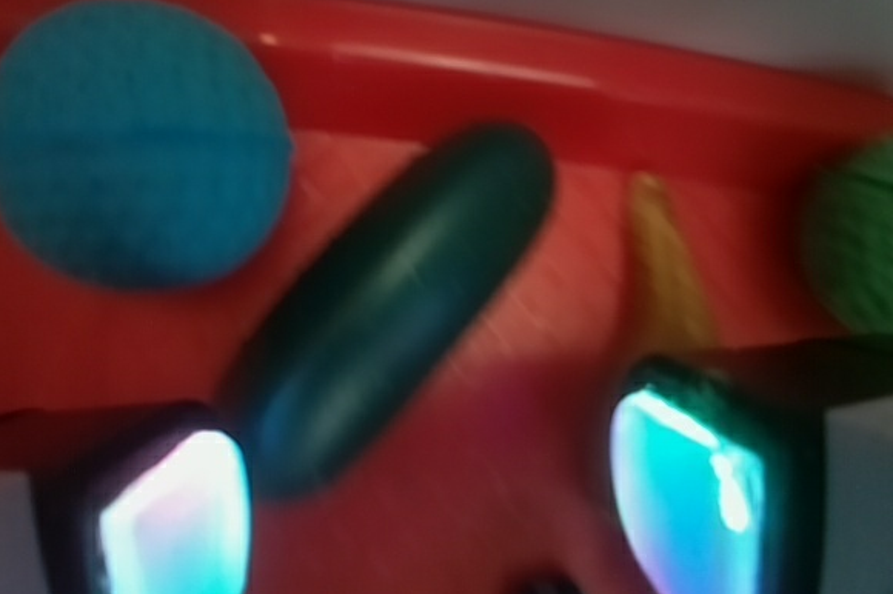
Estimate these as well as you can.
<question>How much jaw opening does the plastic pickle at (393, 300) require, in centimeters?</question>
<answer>2.2</answer>
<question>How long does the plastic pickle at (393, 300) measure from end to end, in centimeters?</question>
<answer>6.3</answer>
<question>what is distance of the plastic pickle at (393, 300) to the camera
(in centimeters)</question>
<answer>6.8</answer>
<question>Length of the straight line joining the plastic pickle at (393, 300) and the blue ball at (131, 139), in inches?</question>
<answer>1.4</answer>
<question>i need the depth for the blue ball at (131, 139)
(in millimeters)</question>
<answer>55</answer>
